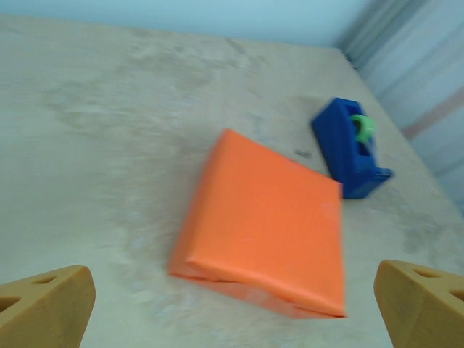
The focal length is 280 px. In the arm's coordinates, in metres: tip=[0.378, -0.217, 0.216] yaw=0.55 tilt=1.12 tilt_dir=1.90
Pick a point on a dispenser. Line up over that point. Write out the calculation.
Dispenser: at (351, 148)
Spot straight below the gripper: (136, 332)
Error right in the picture ≈ 0.256 m
Error up in the picture ≈ 0.245 m
Picture right, in the arm's axes = (cos(yaw), sin(yaw)) = (cos(0.55), sin(0.55)) = (0.853, 0.523)
Picture up, in the arm's axes = (-sin(yaw), cos(yaw)) = (-0.523, 0.853)
Move = error right × picture right + error up × picture up = 0.256 × (0.853, 0.523) + 0.245 × (-0.523, 0.853) = (0.090, 0.343) m
Target = tip + move = (0.378, -0.217) + (0.090, 0.343) = (0.468, 0.126) m
Distance to move = √(0.090² + 0.343²) = 0.355 m
Lined up to begin with (within 0.02 m)? 0.355 ≥ 0.02, so no
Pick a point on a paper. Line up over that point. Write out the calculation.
Paper: at (268, 232)
Spot straight below the gripper: (136, 332)
Error right in the picture ≈ 0.092 m
Error up in the picture ≈ 0.080 m
Picture right, in the arm's axes = (cos(yaw), sin(yaw)) = (cos(0.55), sin(0.55)) = (0.853, 0.523)
Picture up, in the arm's axes = (-sin(yaw), cos(yaw)) = (-0.523, 0.853)
Move = error right × picture right + error up × picture up = 0.092 × (0.853, 0.523) + 0.080 × (-0.523, 0.853) = (0.037, 0.116) m
Target = tip + move = (0.378, -0.217) + (0.037, 0.116) = (0.415, -0.101) m
Distance to move = √(0.037² + 0.116²) = 0.122 m
Lined up to begin with (within 0.02 m)? 0.122 ≥ 0.02, so no
